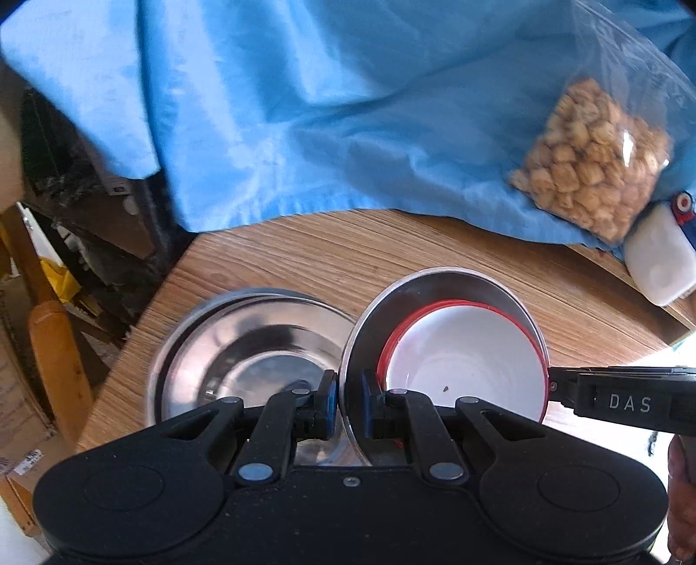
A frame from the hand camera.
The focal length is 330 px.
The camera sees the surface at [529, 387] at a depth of 5.7 in.
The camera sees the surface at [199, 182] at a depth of 9.1 in.
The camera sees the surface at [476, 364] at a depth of 6.1 in.
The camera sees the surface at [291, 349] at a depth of 8.8 in.
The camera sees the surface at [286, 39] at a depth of 7.3 in.
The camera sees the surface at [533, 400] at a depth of 5.6 in.
